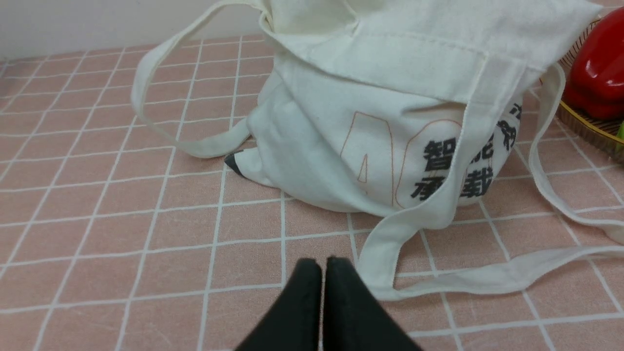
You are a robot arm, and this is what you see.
From where the picture was taken, the bag seen at <390, 126> is about 21.9 cm away.
The z-distance from the camera to pixel <101, 226> is 32.6 cm.
The distance from the camera to pixel <206, 103> comes out to 43.8 cm.
